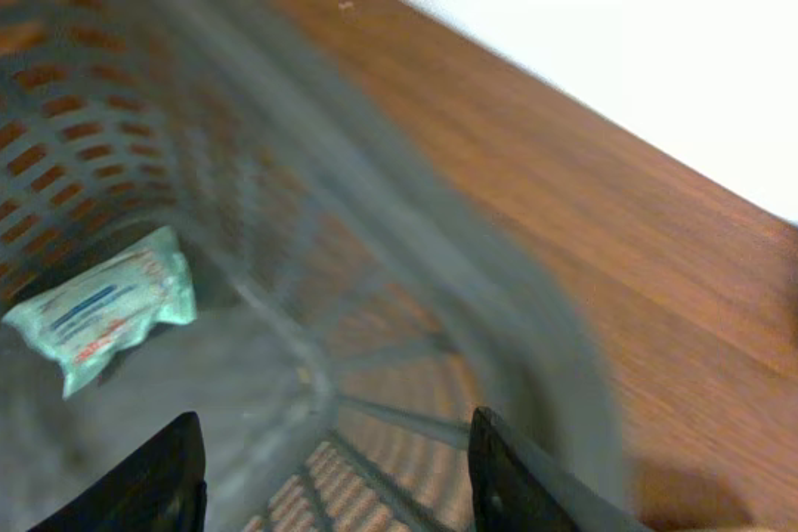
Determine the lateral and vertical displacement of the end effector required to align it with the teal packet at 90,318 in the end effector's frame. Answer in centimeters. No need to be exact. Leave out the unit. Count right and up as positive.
-17, -10

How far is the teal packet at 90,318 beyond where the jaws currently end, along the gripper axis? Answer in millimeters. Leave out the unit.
207

